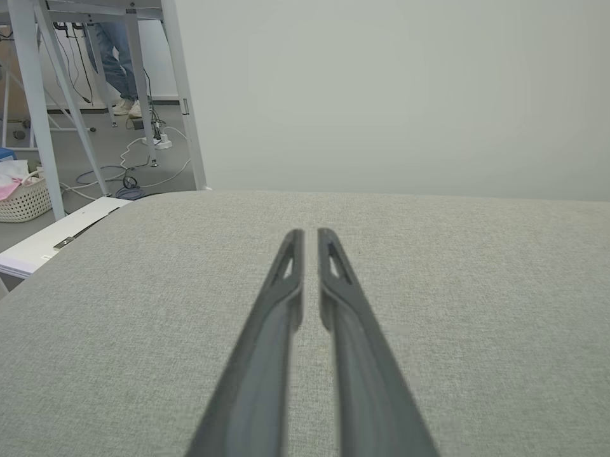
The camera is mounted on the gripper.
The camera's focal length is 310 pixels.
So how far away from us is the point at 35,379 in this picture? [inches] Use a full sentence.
The z-distance from the camera to the point at 35,379 is 8.8 inches.
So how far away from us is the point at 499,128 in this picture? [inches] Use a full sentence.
The z-distance from the camera to the point at 499,128 is 24.8 inches.
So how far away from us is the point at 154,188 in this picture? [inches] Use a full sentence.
The z-distance from the camera to the point at 154,188 is 53.8 inches.
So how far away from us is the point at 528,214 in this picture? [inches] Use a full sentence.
The z-distance from the camera to the point at 528,214 is 16.3 inches.
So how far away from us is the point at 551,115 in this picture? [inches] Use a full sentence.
The z-distance from the camera to the point at 551,115 is 23.8 inches.
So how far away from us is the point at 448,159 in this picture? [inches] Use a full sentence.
The z-distance from the camera to the point at 448,159 is 26.7 inches.
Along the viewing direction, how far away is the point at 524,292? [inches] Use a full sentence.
From the viewpoint of this photo, the point at 524,292 is 11.2 inches away.
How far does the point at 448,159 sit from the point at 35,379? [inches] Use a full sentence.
The distance of the point at 35,379 from the point at 448,159 is about 29.1 inches.
